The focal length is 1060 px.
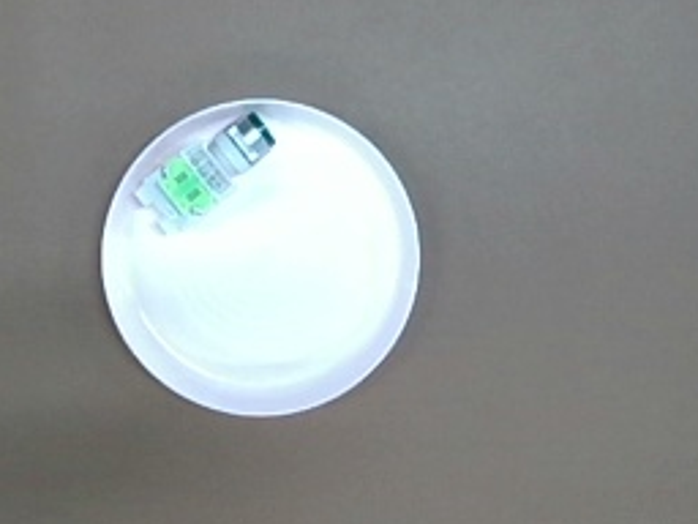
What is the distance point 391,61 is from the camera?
2.055 ft

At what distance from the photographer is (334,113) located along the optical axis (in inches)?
24.70

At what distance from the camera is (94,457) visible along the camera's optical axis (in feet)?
2.070

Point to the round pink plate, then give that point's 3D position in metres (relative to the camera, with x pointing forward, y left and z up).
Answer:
[265, 334], at (0.631, 0.050, -0.043)

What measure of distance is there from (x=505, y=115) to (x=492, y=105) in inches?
0.42

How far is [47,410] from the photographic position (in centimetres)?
62.6

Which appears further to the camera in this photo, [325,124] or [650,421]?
[650,421]

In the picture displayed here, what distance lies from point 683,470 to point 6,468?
415 millimetres

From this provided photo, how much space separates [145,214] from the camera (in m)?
0.614

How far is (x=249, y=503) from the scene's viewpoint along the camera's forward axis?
2.106 feet

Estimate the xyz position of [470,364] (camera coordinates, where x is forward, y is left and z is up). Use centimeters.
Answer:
(64.7, -7.4, -6.2)

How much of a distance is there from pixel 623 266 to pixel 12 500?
0.395m

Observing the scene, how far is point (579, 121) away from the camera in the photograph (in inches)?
25.20

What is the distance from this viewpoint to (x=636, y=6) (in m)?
0.637

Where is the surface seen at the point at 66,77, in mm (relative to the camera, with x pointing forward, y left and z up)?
(610, 165, 108)

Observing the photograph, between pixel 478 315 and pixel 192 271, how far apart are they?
0.175m
